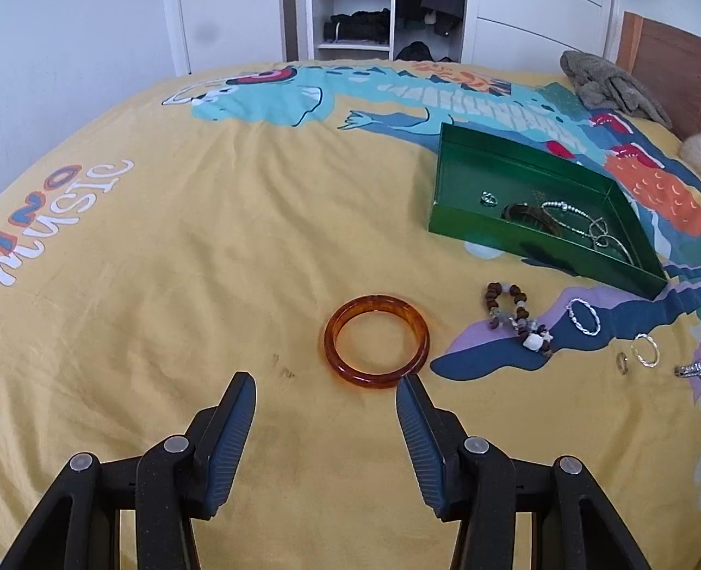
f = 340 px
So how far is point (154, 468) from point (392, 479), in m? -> About 0.151 metres, straight-line.
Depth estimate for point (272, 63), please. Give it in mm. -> The camera is 914 millimetres from point (272, 63).
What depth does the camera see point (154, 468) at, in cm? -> I'd estimate 5.9 centimetres.
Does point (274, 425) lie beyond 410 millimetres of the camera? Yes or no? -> no
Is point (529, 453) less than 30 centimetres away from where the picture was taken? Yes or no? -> yes
